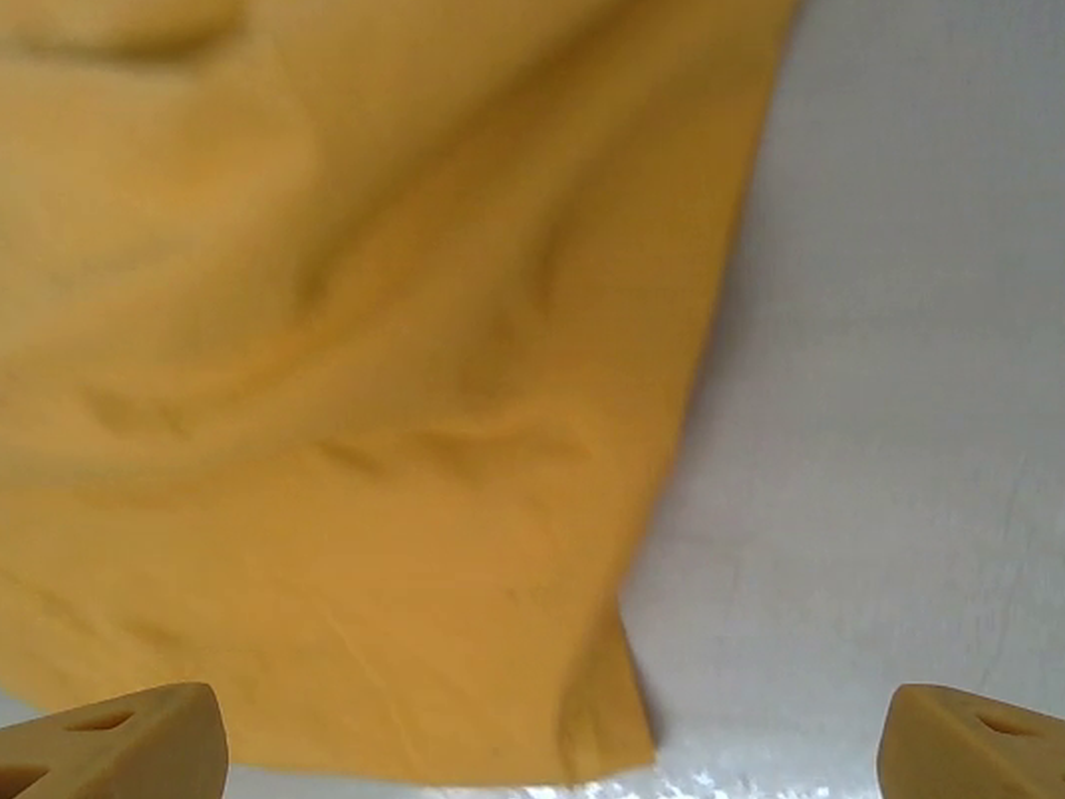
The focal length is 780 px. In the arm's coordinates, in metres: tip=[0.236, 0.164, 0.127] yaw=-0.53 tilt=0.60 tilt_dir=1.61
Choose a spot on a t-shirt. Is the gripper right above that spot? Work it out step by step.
T-shirt: at (591, 714)
Going straight down, the gripper lands at: (708, 585)
Gap right in the image ~ -0.031 m
Gap up in the image ~ -0.036 m
Image right, in the arm's axes = (cos(yaw), sin(yaw)) = (cos(-0.53), sin(-0.53)) = (0.863, -0.506)
Image up, in the arm's axes = (-sin(yaw), cos(yaw)) = (0.506, 0.863)
Move = gap right * image right + gap up * image up = -0.031 * (0.863, -0.506) + (-0.036) * (0.506, 0.863) = (-0.045, -0.015) m
Target = tip + move = (0.236, 0.164) + (-0.045, -0.015) = (0.191, 0.149) m
Length of the move = sqrt((-0.045)**2 + (-0.015)**2) = 0.047 m
Lined up (within 0.02 m)? 0.047 >= 0.02, so no
